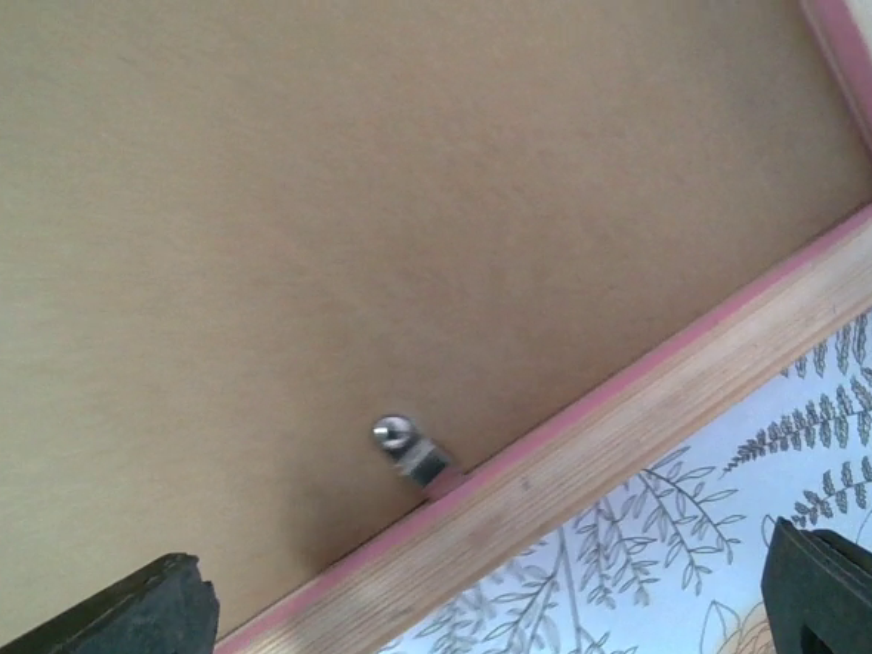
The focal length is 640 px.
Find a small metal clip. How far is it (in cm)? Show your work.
Position in the image: (411, 450)
Opposite edges: (379, 420), (437, 477)
Size in pixels = √((437 − 379)² + (477 − 420)²) = 81 px
Real size ≈ 1.6 cm
Distance from the camera = focal length × real size / size in pixels = 640 × 1.6 / 81 = 12.6 cm
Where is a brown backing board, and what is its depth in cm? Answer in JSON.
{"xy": [241, 225], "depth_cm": 11.7}
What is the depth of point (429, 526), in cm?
12.2
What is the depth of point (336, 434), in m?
0.124
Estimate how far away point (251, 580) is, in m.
0.125
